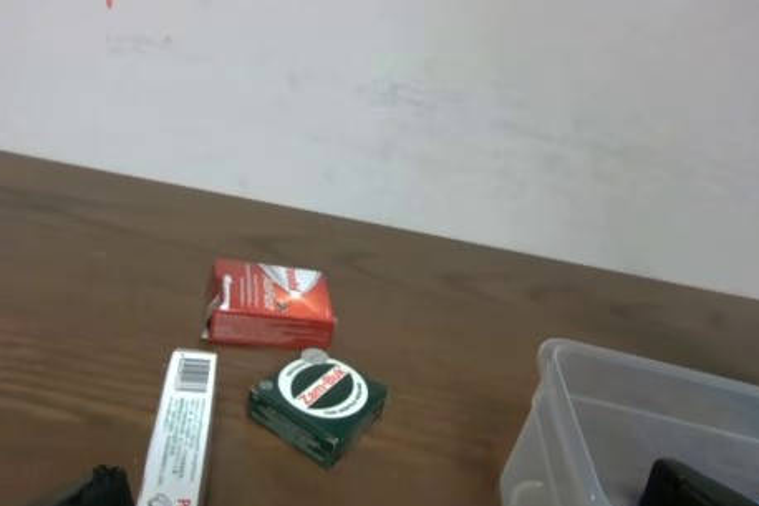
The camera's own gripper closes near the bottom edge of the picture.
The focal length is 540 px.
After a 15 inches push forward along its pointing axis, is the end effector still shy of the dark green box at <317, 403>?
A) No
B) Yes
Answer:
A
Determine the axial distance between the fingertips and the red box at <269, 301>.
A) 40.0 inches
B) 10.8 inches
C) 20.8 inches
D) 5.6 inches
Answer:
B
How far does the camera sit from the white Panadol box at <174, 473>?
A) 4.3 inches
B) 6.2 inches
C) 8.9 inches
Answer:
C
Find the left/right offset of the white Panadol box at <174, 473> relative to the tips of the gripper.
A) right 3.3 inches
B) left 3.3 inches
Answer:
B
For alignment with the red box at <269, 301>, would you move the gripper left or right?
A) left
B) right
Answer:
A
